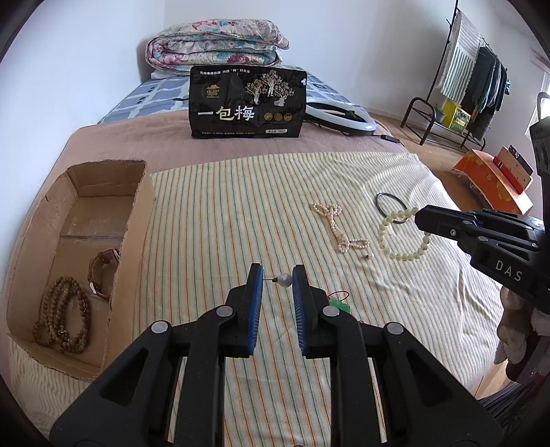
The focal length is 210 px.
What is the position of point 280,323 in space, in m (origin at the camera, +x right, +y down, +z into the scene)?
(0.005, 0.106, 0.194)

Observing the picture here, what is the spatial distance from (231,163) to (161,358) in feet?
1.07

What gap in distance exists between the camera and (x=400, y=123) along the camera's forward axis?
1.79 metres

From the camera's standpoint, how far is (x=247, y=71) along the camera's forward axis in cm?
33.8

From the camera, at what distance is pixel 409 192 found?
1.216 feet

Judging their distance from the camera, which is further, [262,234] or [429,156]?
[429,156]

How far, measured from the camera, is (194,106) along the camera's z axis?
13.60 inches

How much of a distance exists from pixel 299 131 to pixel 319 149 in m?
0.08

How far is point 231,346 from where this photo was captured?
0.06 metres

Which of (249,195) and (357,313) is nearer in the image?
(357,313)

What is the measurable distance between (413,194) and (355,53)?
166.1 cm

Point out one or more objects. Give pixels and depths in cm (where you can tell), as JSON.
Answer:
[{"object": "brown-strapped watch", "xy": [103, 272], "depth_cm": 18.1}, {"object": "white pearl necklace", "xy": [332, 219]}, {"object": "clothes rack", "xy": [474, 86]}, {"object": "cardboard box", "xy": [31, 241]}, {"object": "pearl stud earring", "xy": [284, 280], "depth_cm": 12.5}, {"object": "striped towel", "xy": [223, 224], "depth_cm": 26.5}]

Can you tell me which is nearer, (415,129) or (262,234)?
(262,234)

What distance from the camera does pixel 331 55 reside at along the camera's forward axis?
129.9 centimetres

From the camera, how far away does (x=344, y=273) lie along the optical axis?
0.792ft

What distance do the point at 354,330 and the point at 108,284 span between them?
24.6 cm

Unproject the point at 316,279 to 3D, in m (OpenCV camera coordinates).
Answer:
(0.046, 0.070, 0.231)

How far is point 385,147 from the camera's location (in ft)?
1.63
